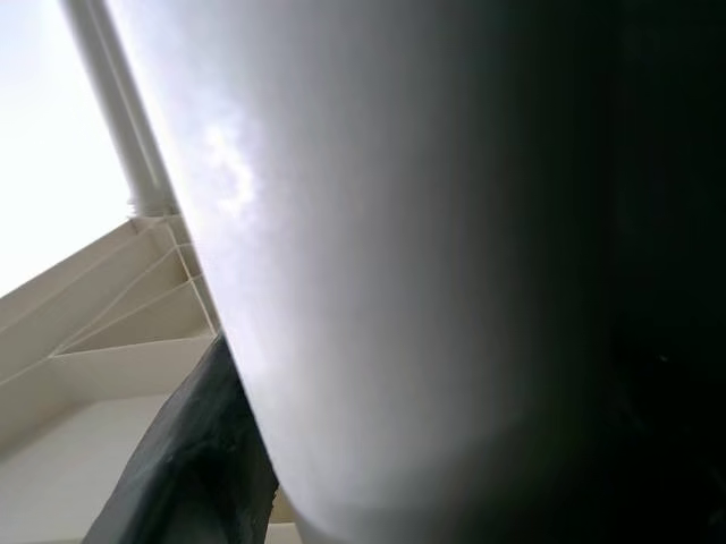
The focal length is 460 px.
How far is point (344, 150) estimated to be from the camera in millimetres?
53

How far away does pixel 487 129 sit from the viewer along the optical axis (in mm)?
52

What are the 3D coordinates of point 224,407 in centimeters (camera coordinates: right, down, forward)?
(-1.9, 1.9, 6.2)

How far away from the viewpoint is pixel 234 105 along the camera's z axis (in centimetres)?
5.3

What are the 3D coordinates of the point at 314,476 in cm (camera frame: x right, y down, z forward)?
(-0.6, 2.8, 6.0)

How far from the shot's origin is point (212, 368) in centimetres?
6.6

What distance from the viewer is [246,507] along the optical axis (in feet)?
0.208

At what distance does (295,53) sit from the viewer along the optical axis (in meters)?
0.049

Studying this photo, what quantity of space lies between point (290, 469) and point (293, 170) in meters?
0.040

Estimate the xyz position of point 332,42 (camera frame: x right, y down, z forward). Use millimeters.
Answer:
(-3, -24, 48)

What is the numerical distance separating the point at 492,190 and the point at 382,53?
0.020 metres

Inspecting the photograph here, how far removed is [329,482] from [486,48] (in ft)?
0.183

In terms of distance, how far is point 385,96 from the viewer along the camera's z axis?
0.166ft

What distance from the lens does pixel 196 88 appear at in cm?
5.5

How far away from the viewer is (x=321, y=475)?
0.196 ft

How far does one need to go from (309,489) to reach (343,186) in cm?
4.1
